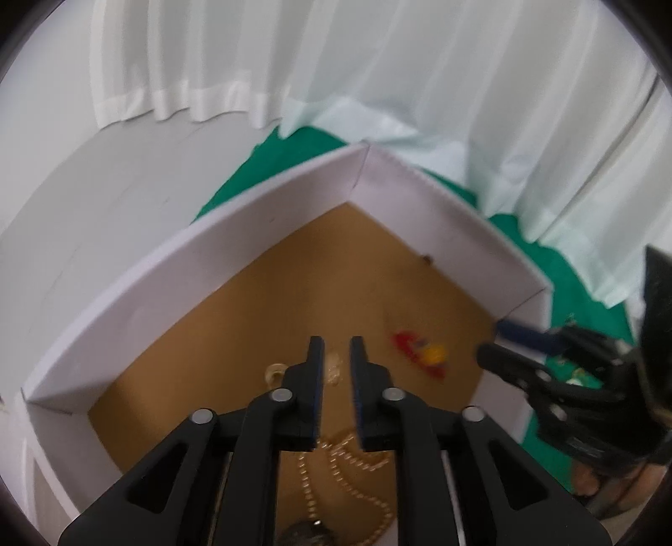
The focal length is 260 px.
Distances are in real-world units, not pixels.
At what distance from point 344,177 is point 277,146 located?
209 millimetres

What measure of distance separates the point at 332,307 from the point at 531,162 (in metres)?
0.474

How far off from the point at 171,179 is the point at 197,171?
47mm

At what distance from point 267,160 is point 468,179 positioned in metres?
0.399

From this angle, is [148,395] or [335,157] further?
[335,157]

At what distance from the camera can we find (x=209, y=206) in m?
0.323

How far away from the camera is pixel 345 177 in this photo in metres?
0.311

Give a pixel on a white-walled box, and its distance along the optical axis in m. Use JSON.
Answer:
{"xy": [261, 210], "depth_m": 0.228}

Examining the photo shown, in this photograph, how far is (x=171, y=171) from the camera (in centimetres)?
35.8

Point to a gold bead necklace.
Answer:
[307, 485]

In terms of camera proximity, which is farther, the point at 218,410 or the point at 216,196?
the point at 216,196

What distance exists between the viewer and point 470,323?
303 mm

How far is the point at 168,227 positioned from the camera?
300 mm

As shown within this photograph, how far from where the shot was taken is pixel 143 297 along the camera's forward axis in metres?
0.162

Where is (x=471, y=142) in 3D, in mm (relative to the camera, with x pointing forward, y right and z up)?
(409, 270, 267)

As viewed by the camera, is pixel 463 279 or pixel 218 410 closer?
pixel 218 410

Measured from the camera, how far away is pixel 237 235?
224mm

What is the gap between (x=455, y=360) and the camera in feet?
0.885

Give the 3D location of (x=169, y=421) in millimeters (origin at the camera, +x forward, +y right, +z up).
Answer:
(175, -151, -131)
